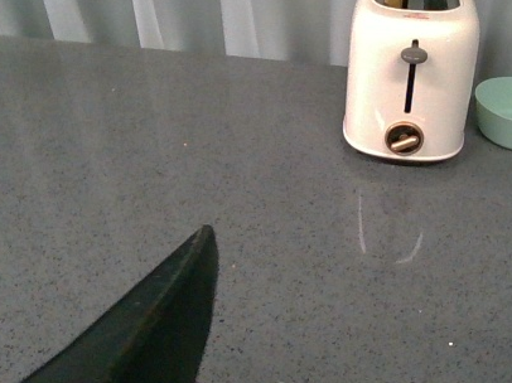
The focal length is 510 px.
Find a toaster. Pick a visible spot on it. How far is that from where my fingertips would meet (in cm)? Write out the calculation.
Where the fingertips would meet: pixel (369, 246), depth ≈ 10.2 cm
Toaster: pixel (414, 52), depth ≈ 45.1 cm
Forward = object depth − fingertip depth = 45.1 − 10.2 = 34.9 cm
Right of the fingertips ≈ 7.1 cm
Down from the fingertips ≈ -10.1 cm
Total distance = √(forward² + right² + down²) = √(34.9² + 7.1² + (-10.1)²) = 37.0 cm
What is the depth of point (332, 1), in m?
0.72
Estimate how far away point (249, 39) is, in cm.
77.0
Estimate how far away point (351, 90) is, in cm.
53.0
